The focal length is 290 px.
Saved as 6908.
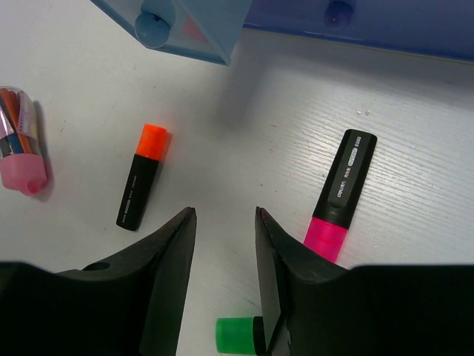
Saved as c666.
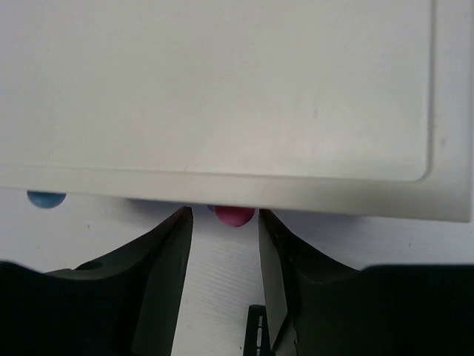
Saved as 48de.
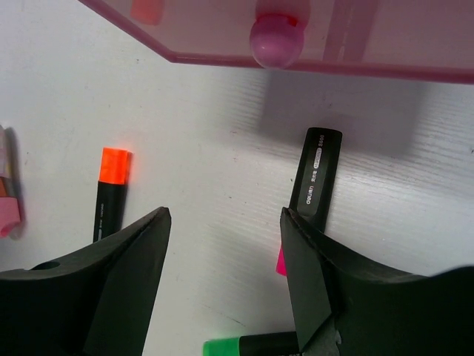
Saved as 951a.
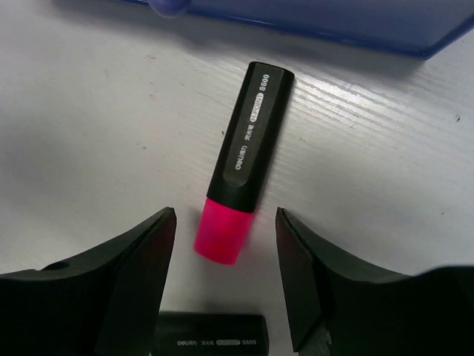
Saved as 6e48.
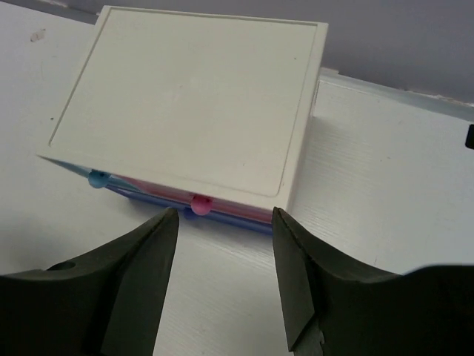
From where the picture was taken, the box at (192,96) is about 0.25 meters away.
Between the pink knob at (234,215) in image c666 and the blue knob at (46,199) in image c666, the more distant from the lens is the blue knob.
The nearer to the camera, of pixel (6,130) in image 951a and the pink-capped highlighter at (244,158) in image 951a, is the pink-capped highlighter at (244,158) in image 951a.
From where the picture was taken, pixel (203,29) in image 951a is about 0.15 meters away.
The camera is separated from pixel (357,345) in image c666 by 0.04 meters.
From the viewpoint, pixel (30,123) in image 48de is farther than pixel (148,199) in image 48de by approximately 0.07 meters.
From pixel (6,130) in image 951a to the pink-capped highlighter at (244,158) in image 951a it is 0.18 meters.
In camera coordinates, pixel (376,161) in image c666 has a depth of 0.08 meters.
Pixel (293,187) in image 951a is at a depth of 0.15 meters.
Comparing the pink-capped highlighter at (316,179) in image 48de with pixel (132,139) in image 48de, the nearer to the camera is the pink-capped highlighter at (316,179) in image 48de.
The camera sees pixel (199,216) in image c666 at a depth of 0.26 meters.
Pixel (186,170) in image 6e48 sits 0.23 meters from the camera.
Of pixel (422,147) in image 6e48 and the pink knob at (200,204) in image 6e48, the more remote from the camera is pixel (422,147) in image 6e48.
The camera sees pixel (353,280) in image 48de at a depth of 0.06 meters.
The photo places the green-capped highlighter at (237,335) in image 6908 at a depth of 0.22 meters.
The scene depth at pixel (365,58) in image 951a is 0.13 meters.
